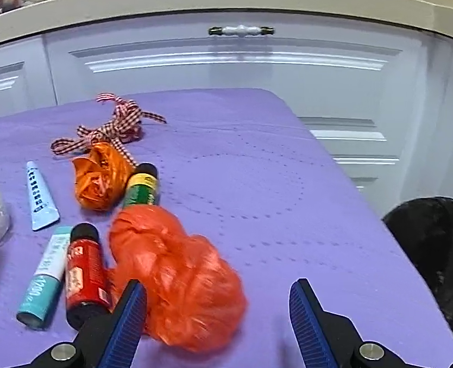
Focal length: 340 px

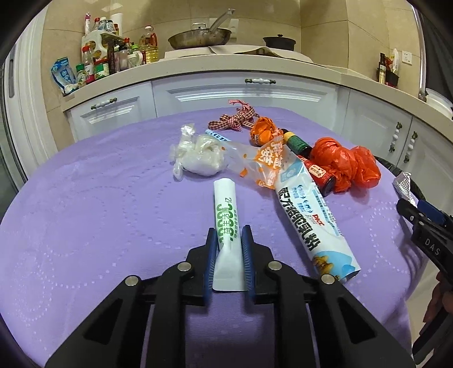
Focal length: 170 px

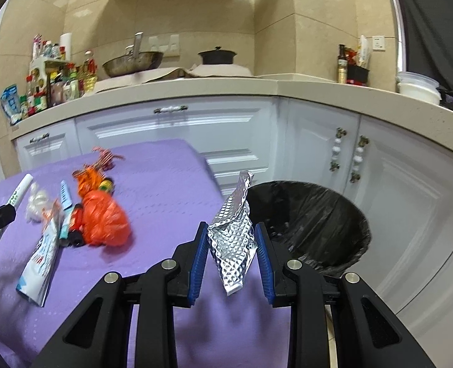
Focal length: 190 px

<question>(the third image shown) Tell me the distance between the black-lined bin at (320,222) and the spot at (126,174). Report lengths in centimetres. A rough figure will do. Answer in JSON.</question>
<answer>{"result_cm": 42}</answer>
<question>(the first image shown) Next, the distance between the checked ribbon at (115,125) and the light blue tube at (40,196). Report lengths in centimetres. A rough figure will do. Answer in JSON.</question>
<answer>{"result_cm": 11}</answer>
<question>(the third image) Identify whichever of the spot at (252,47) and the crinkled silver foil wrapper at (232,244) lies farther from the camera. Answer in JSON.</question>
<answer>{"result": "spot at (252,47)"}</answer>
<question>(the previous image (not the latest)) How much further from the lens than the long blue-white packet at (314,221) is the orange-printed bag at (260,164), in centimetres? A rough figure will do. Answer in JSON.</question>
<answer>{"result_cm": 4}</answer>
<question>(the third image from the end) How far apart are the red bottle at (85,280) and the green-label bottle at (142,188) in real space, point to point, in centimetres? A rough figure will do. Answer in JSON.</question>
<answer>{"result_cm": 9}</answer>
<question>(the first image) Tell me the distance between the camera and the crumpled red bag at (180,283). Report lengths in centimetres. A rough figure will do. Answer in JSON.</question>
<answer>{"result_cm": 13}</answer>
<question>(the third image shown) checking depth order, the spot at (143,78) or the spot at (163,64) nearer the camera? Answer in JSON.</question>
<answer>{"result": "spot at (143,78)"}</answer>
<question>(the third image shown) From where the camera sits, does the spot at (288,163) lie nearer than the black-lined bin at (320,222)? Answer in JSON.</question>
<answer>{"result": false}</answer>
